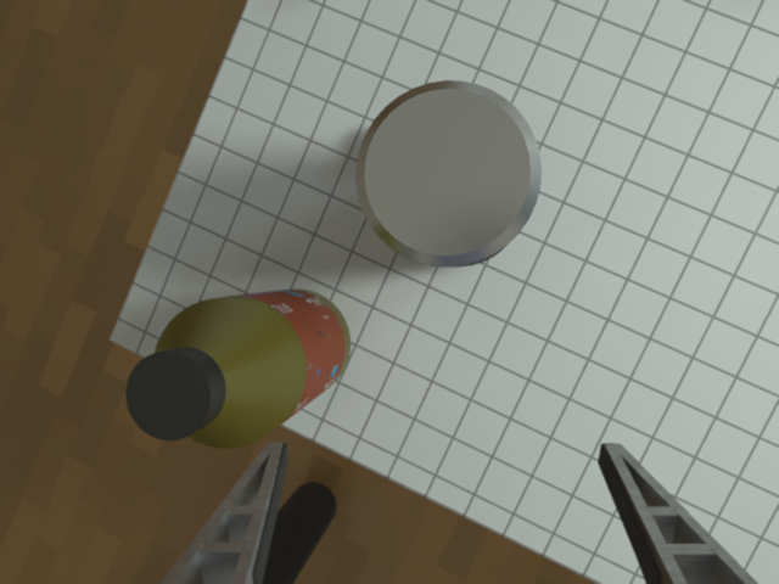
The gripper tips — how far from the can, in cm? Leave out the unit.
11.4
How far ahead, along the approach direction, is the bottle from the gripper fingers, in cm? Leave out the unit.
8.6
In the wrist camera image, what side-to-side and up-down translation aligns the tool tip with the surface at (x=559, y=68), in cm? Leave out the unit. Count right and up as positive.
(7.4, 5.0)
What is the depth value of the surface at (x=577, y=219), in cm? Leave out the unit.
34.0
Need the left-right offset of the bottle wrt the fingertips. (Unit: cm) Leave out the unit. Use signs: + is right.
-6.7
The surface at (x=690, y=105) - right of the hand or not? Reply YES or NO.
YES
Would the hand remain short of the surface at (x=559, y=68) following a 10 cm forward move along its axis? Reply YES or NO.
YES
